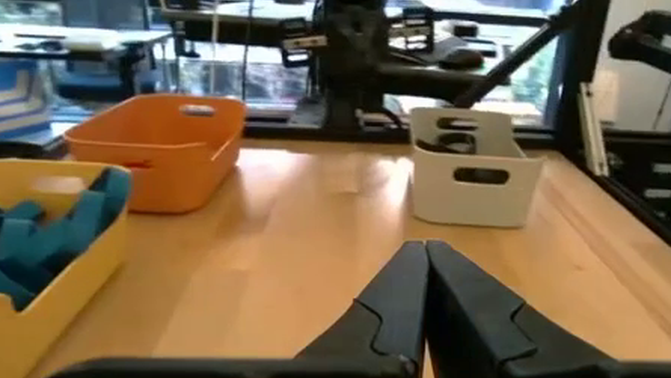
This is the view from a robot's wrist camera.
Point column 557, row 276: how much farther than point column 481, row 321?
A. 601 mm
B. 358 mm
B. 358 mm
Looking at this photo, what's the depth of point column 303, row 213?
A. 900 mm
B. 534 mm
B. 534 mm
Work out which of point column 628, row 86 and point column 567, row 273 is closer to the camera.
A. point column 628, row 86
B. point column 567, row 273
B. point column 567, row 273
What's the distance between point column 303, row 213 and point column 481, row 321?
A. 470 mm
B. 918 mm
A. 470 mm
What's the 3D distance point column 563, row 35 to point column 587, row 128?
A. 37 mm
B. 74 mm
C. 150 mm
C. 150 mm
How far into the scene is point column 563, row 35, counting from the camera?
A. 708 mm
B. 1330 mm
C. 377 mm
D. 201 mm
A. 708 mm
